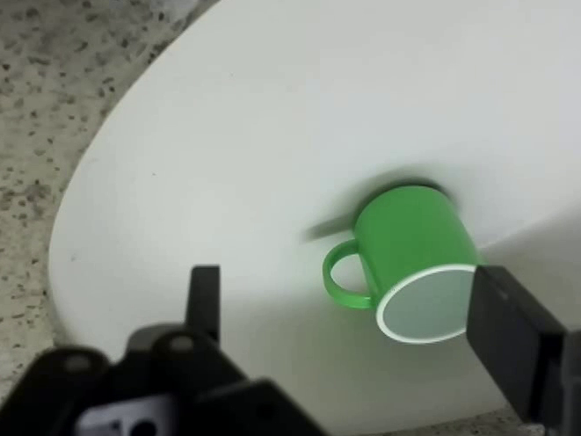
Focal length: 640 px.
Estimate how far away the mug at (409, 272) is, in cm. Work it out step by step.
True span ≈ 9.2 cm
Endpoints: (377, 321), (454, 205)
Span in pixels = sqrt((454 - 377)^2 + (321 - 205)^2) = 139 px
Distance = focal length * true span / span in pixels = 640 * 9.2 / 139 = 42.4 cm
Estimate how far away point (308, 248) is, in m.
0.450
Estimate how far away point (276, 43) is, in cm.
33.2
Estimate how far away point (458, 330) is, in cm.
42.9
